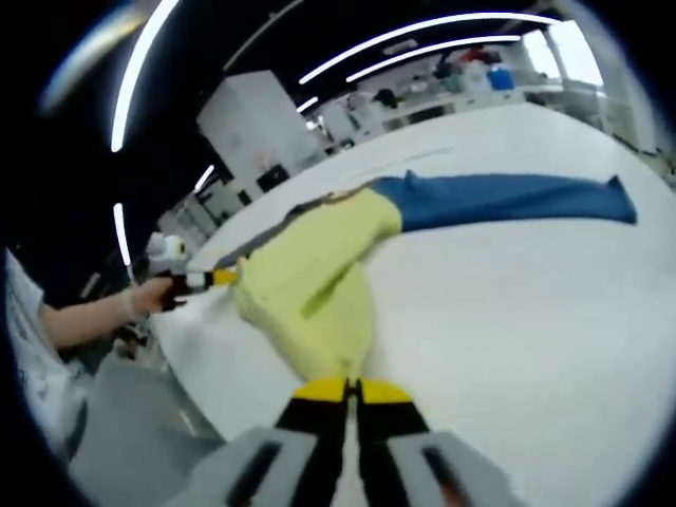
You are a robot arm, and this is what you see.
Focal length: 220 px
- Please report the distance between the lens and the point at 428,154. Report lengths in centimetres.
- 42.0 centimetres
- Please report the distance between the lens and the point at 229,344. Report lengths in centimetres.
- 26.3 centimetres
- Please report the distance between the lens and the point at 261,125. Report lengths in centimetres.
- 226.8 centimetres
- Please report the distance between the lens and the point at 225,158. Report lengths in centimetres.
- 270.8 centimetres
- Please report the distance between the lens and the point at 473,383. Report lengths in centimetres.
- 10.3 centimetres
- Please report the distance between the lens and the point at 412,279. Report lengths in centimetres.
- 19.1 centimetres
